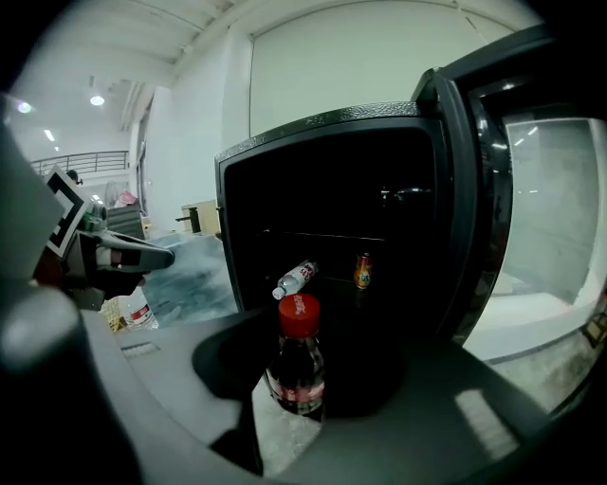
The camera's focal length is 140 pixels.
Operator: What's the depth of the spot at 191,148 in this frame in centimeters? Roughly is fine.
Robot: 84
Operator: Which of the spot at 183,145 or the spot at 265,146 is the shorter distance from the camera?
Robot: spot at 265,146
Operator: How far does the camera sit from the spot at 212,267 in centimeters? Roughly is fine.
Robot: 74
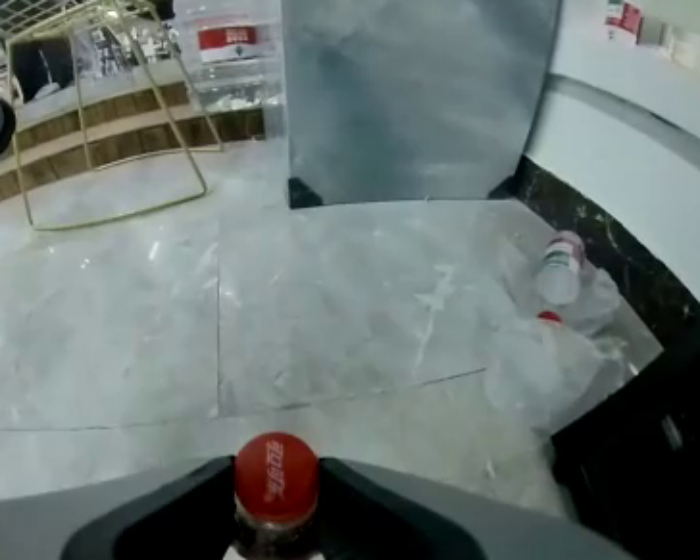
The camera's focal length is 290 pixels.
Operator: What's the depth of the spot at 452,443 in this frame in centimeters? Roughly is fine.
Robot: 25
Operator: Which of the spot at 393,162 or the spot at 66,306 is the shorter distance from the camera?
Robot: spot at 66,306
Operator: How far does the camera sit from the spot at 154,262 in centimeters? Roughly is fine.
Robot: 39
